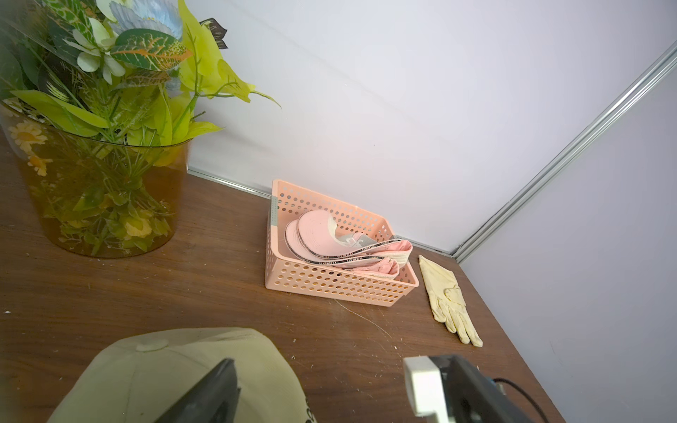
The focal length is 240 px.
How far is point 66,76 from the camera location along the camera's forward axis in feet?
0.710

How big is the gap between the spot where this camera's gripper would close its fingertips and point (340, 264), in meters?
0.284

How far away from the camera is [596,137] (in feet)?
2.066

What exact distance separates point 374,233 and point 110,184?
494mm

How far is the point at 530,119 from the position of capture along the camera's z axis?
0.591 meters

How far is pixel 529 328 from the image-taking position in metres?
0.667

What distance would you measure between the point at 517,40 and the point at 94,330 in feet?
2.605

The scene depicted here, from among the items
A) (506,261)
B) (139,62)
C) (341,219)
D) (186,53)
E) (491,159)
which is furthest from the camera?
(506,261)

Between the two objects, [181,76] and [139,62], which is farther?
[181,76]

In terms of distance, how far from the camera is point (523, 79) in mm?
522

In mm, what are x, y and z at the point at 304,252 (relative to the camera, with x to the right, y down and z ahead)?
(-53, 34, 374)

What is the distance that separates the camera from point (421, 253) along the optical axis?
2.533ft

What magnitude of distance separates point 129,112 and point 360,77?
1.249 feet

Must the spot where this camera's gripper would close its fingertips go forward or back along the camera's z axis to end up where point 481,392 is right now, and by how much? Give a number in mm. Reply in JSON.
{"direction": "back", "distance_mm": 19}

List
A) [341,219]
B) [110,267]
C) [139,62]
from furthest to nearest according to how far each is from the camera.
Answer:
1. [341,219]
2. [110,267]
3. [139,62]

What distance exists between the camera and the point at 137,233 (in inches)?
12.20

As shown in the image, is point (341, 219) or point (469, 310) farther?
point (469, 310)

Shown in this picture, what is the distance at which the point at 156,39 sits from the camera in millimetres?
215

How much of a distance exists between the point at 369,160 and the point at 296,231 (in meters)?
0.288

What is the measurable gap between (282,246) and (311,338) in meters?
0.164

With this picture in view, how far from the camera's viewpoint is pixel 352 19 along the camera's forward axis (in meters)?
0.409

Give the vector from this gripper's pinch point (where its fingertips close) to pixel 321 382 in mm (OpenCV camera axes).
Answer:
(-25, 148, 235)

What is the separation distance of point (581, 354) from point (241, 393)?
0.772 meters

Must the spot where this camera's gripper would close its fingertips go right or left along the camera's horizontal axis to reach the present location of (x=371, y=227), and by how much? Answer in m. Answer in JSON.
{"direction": "right", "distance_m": 0.084}

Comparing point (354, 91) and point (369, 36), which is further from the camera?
point (354, 91)

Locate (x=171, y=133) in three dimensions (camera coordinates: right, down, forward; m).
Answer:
(-0.199, -0.107, 0.283)

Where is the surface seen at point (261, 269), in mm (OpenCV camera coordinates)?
(-134, 65, 412)
